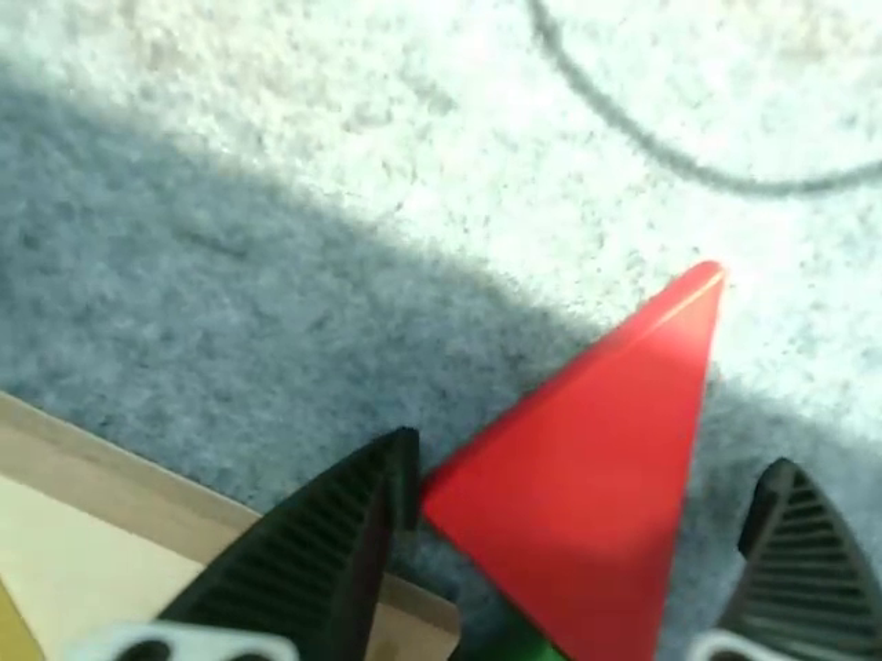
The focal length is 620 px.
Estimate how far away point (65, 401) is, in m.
0.118
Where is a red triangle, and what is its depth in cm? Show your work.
Position in the image: (561, 499)
Edge pixels: (482, 431), (687, 469)
Apparent size = √((687 - 482)² + (469 - 431)²) = 208 px
True size ≈ 3.6 cm
Distance from the camera = focal length · true size / apparent size = 620 · 3.6 / 208 = 10.7 cm
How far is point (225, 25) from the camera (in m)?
0.100
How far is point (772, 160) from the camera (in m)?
0.106
